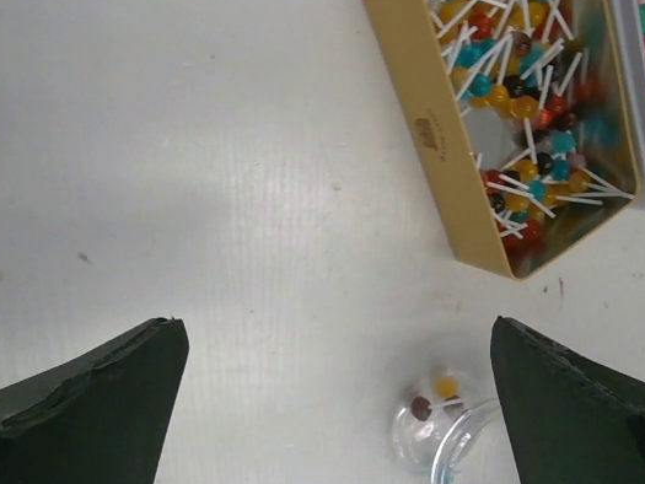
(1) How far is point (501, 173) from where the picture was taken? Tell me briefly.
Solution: It's about 32.3 cm away.
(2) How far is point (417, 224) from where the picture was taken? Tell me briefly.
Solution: It's about 32.5 cm away.
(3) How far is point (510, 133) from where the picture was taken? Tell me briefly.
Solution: It's about 34.2 cm away.
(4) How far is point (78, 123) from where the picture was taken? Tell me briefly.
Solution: It's about 24.4 cm away.
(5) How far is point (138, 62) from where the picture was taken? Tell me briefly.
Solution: It's about 25.0 cm away.
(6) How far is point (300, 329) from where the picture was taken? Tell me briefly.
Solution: It's about 30.5 cm away.
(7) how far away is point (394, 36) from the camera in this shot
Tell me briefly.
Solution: Looks like 27.7 cm.
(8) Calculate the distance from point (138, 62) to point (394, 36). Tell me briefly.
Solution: Approximately 12.7 cm.
